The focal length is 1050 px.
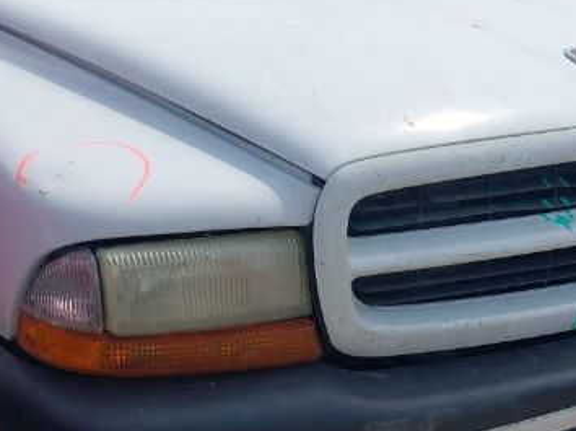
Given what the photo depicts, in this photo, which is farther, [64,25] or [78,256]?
[64,25]

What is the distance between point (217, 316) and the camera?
1.53 meters

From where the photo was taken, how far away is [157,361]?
153 cm

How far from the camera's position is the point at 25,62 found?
6.36 feet

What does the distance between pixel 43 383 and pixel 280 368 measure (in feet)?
1.13

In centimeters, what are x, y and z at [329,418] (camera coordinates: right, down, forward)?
(6, 29, 154)

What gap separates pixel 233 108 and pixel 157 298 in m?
0.33

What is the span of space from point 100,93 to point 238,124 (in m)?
0.30

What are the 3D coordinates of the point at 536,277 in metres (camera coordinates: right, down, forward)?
(0.41, 0.10, 1.74)

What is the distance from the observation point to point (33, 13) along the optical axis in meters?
1.99

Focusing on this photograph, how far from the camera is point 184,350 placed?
154 centimetres

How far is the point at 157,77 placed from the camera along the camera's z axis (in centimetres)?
173

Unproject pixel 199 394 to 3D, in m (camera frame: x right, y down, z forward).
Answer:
(-0.13, 0.26, 1.52)

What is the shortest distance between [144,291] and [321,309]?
0.26 m

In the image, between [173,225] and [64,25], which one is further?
[64,25]

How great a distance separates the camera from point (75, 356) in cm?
153

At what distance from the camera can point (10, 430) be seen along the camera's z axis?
5.16 feet

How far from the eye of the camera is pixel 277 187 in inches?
60.5

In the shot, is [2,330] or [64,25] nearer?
[2,330]

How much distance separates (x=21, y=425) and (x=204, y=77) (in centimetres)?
60

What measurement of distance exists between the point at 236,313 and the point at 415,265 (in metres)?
0.28
